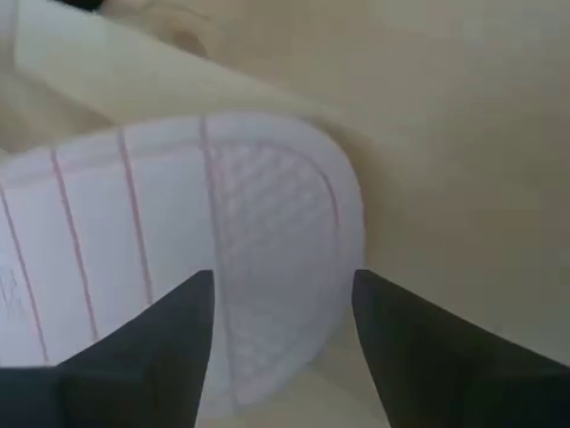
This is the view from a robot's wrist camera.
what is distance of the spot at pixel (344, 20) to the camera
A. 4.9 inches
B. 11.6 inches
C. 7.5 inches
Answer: A
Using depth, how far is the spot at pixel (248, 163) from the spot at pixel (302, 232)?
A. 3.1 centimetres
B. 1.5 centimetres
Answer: A
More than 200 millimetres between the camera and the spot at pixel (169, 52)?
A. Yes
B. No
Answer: B
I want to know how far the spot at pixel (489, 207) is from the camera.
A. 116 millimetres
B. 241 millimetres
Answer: A
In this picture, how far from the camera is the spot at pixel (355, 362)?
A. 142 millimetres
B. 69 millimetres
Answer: A
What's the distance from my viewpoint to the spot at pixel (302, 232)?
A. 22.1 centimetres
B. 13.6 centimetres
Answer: B
